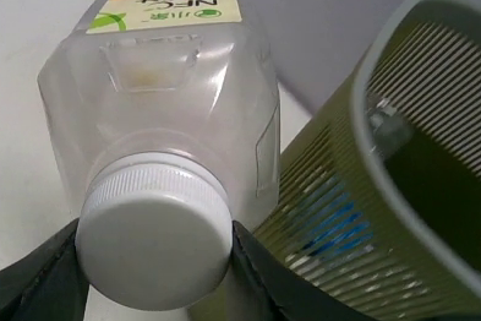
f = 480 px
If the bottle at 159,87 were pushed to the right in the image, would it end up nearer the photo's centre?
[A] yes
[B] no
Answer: A
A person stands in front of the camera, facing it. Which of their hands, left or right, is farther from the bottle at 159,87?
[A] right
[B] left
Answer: B
